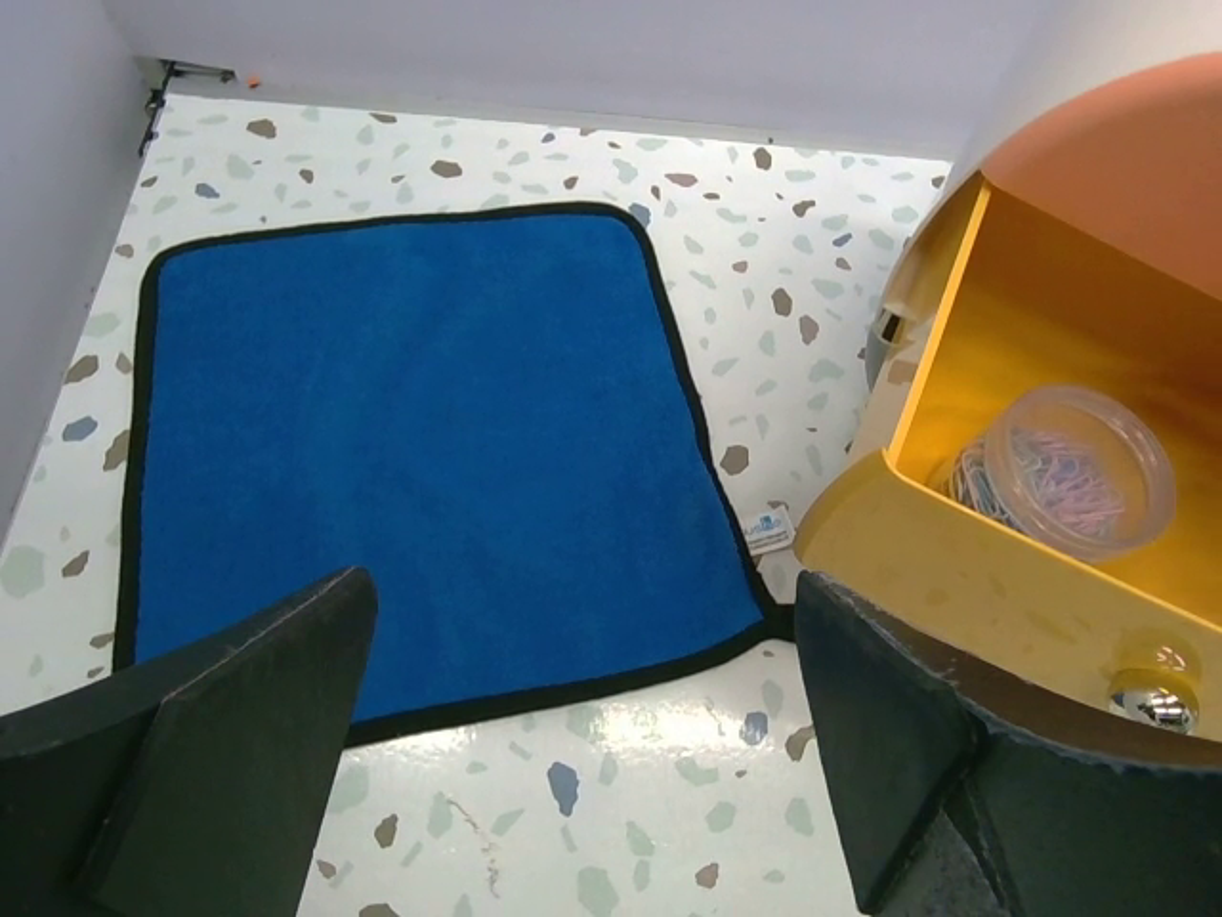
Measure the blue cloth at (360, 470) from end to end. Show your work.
Physical size ≈ 27.3 cm
Endpoints: (139, 498), (696, 429)
Apparent size = √((696 - 139)² + (498 - 429)²) = 561 px
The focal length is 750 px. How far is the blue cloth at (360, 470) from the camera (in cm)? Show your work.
Distance from the camera = focal length · physical size / apparent size = 750 · 27.3 / 561 = 36.5 cm
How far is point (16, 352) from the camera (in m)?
0.36
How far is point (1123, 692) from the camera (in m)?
0.23
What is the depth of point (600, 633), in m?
0.34
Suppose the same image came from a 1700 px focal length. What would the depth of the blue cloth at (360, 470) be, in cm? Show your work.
Distance from the camera = focal length · physical size / apparent size = 1700 · 27.3 / 561 = 82.7 cm
